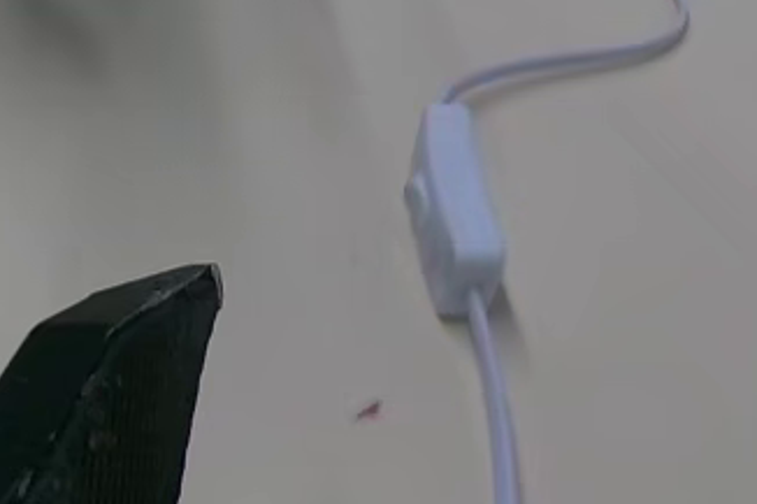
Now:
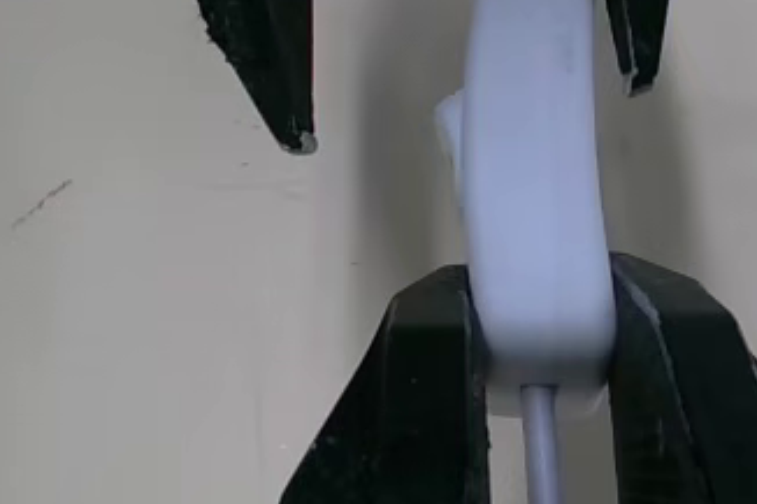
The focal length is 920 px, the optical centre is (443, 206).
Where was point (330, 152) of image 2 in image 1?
[102, 107]
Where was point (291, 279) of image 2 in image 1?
[82, 189]
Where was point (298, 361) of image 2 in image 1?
[95, 238]
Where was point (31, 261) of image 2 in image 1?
out of view
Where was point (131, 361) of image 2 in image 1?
out of view
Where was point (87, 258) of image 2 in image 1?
out of view
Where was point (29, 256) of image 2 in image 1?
out of view
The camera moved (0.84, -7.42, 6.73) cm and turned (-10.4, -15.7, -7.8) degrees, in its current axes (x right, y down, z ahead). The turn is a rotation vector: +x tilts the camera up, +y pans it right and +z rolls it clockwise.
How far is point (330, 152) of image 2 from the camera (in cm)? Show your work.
Same point in image 1: (102, 107)
Lens distortion: small
Without the rotation = (102, 107) rotated by (10.4, 15.7, 7.8) degrees = (388, -85)
Shift in y = -85 - 152 = -237 px
Pixels from centre = -85 - 206 = -291 px
Depth = (focal length · move down - pixels from centre · move ahead) / shift = (920 · (-7.42) - (-291) · 6.73) / (-237) = (-6826.4 - (-1958.43)) / (-237) = -4867.97 / (-237) = 20.5 cm
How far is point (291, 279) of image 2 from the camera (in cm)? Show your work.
Same point in image 1: (82, 189)
Lens distortion: small
Without the rotation = (82, 189) rotated by (10.4, 15.7, 7.8) degrees = (362, -5)
Shift in y = -5 - 279 = -284 px
Pixels from centre = -5 - 206 = -211 px
Depth = (focal length · move down - pixels from centre · move ahead) / shift = (920 · (-7.42) - (-211) · 6.73) / (-284) = (-6826.4 - (-1420.03)) / (-284) = -5406.37 / (-284) = 19.0 cm
